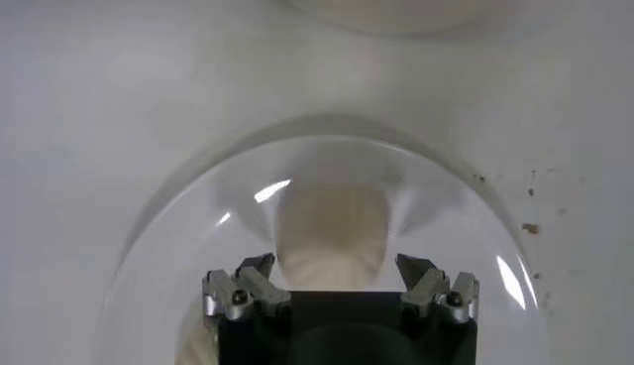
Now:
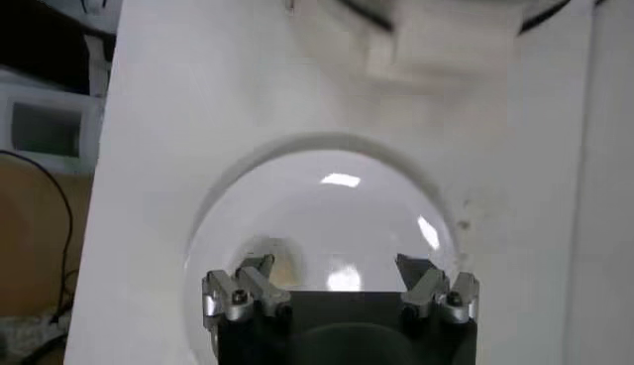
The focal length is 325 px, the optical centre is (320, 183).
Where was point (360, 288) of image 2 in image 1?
hidden
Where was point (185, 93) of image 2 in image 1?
[83, 84]
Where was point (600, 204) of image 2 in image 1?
out of view
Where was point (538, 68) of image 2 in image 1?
out of view
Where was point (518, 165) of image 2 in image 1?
[594, 138]
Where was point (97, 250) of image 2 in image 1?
out of view
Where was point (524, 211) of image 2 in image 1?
[612, 206]
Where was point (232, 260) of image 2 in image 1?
[177, 331]
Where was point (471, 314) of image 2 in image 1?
on the gripper
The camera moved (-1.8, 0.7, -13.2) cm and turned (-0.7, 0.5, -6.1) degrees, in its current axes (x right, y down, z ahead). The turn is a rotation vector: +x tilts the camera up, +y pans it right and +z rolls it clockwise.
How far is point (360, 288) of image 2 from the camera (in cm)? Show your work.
Match in image 1: hidden, so can't triangulate
Depth by eye: about 38.2 cm
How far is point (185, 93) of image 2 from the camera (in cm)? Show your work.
Match in image 1: (83, 84)
Lens distortion: small
With the camera's turn undone = (83, 84) rotated by (0.7, -0.5, 6.1) degrees = (90, 54)
Shift in x = 90 - 185 = -95 px
Pixels from centre = 90 - 320 = -230 px
Depth = (focal length * move right - pixels from centre * move ahead) / shift = (325 * (-1.8) - (-230) * (-13.2)) / (-95) = (-585 - 3036) / (-95) = -3621 / (-95) = 38.1 cm
